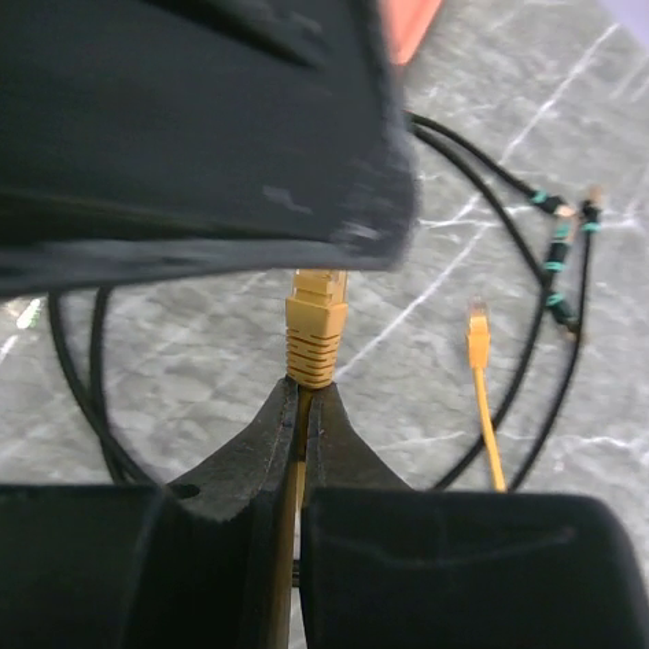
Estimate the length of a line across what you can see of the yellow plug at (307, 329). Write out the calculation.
Actual size ≈ 1.4 cm
Edges: (287, 329), (342, 329)
Size in pixels = 342 - 287 = 55 px
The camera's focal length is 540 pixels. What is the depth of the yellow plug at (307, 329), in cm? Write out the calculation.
Distance from the camera = focal length * actual size / size in pixels = 540 * 1.4 / 55 = 13.7 cm
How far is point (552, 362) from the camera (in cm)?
39.3
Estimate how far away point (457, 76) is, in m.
0.415
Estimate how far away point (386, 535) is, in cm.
3.2
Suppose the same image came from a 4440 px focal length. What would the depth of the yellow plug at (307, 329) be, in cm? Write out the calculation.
Distance from the camera = focal length * actual size / size in pixels = 4440 * 1.4 / 55 = 113.0 cm
